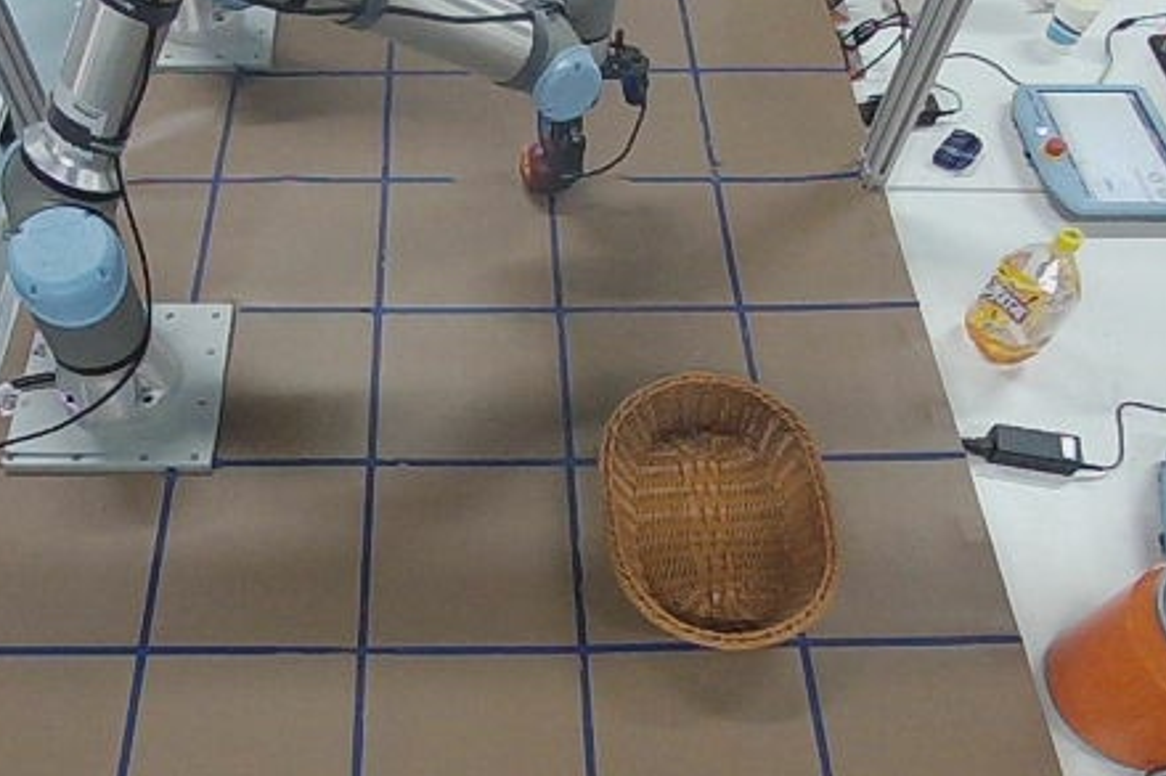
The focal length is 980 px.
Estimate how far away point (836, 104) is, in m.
1.496
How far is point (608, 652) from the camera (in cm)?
105.6
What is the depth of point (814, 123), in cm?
147.2
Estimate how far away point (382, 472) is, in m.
1.172
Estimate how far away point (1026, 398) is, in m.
1.310
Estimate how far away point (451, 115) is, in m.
1.492
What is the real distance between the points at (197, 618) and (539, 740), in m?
0.397
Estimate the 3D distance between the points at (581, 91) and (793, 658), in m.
0.648
